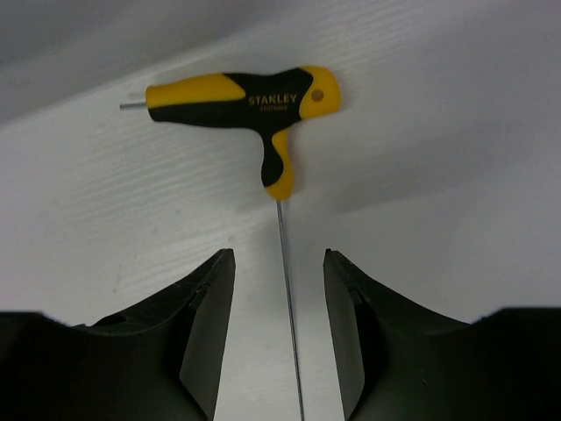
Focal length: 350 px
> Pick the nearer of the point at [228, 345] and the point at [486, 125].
The nearer one is the point at [486, 125].
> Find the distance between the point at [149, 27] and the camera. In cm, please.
It's roughly 13.5 cm from the lens.
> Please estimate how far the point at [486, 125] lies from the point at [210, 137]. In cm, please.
12.0 cm or so.
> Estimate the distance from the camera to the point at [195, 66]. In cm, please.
About 14.1 cm.
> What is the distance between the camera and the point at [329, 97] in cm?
The camera is 13.1 cm from the point at [329, 97].
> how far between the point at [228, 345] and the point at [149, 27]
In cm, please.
That's roughly 16.7 cm.
